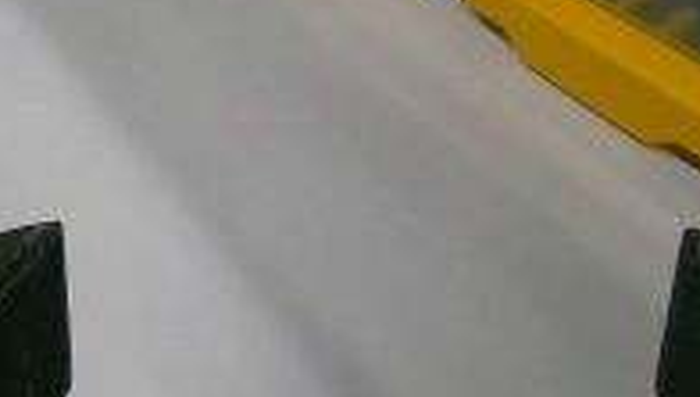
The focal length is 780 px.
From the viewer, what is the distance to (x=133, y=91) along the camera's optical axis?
26.3 cm

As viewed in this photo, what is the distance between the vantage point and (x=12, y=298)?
3.09 inches

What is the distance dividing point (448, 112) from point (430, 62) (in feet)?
0.077

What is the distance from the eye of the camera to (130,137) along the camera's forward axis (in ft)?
0.821

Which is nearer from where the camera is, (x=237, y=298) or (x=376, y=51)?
(x=237, y=298)

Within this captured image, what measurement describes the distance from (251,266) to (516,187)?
78 millimetres

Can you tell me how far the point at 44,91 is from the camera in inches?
10.54

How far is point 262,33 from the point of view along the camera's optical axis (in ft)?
0.903

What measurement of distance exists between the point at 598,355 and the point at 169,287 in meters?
0.113

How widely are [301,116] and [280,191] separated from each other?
0.031 meters

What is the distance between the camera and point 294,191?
23.1 cm

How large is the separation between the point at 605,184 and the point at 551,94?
0.037 metres

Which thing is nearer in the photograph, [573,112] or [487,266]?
[487,266]

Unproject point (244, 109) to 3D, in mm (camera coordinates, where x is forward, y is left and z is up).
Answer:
(253, 35, 29)

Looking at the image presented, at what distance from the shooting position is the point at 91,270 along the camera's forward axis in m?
0.219

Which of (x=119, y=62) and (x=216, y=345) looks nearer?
(x=216, y=345)

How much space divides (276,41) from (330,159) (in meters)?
0.059

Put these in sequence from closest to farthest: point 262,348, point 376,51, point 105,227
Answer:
point 262,348 → point 105,227 → point 376,51

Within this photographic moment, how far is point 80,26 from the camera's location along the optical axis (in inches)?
11.34

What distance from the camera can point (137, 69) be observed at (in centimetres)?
27.0

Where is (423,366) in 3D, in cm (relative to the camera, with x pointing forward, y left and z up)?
(19.4, -1.8, -4.2)

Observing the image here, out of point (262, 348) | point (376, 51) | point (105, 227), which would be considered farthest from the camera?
point (376, 51)

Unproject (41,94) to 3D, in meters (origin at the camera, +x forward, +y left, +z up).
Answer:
(0.267, 0.110, 0.037)
